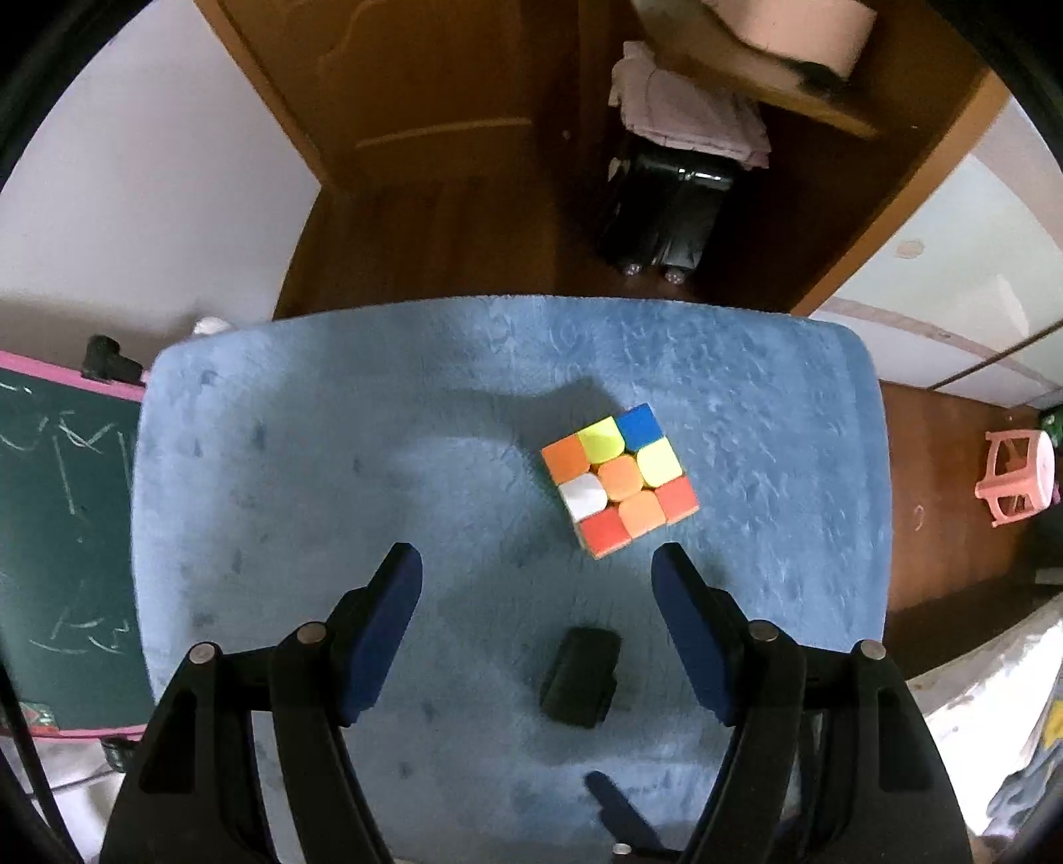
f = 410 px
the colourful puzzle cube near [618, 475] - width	0.054 metres
